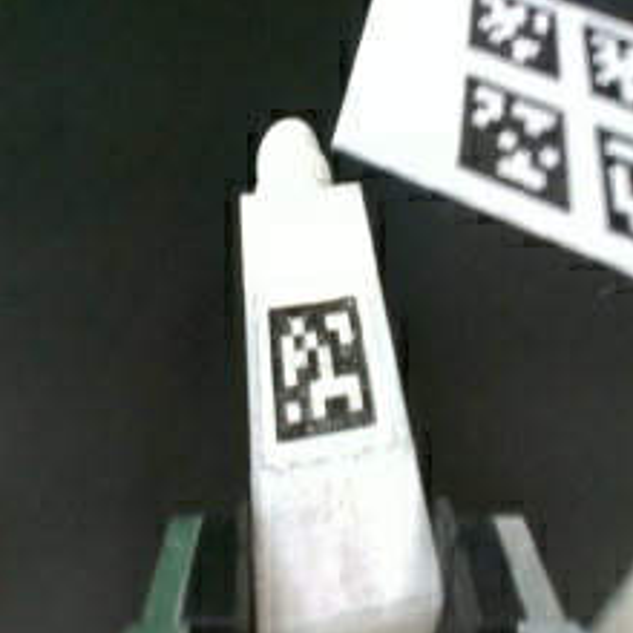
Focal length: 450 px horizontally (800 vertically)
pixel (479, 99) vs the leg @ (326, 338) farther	pixel (479, 99)
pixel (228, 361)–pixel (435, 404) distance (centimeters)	6.7
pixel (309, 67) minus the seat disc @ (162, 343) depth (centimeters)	not in the image
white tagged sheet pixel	(427, 110)
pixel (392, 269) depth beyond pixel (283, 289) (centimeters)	6.5
